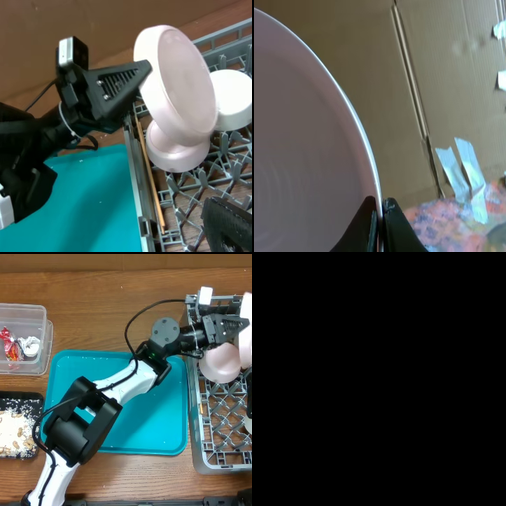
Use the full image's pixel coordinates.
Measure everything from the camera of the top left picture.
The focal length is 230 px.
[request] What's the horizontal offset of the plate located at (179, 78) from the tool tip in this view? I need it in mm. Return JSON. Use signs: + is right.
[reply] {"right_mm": 105}
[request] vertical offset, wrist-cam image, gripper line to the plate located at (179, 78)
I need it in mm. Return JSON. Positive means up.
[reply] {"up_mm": 5}
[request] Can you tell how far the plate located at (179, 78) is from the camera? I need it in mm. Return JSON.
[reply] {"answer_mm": 292}
